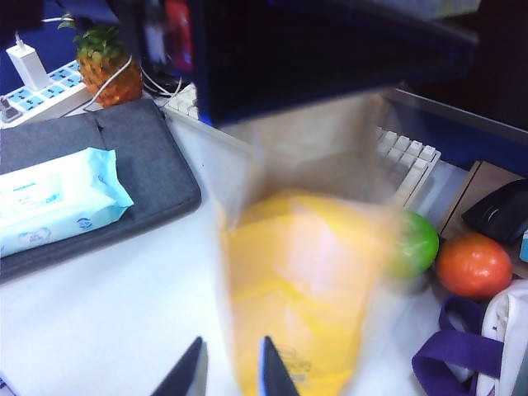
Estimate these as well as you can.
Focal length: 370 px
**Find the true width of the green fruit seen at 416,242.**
0.047 m

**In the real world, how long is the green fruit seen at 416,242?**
0.072 m

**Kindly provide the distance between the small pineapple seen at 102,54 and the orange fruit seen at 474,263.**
0.617 m

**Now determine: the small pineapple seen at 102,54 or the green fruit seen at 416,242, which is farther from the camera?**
The small pineapple

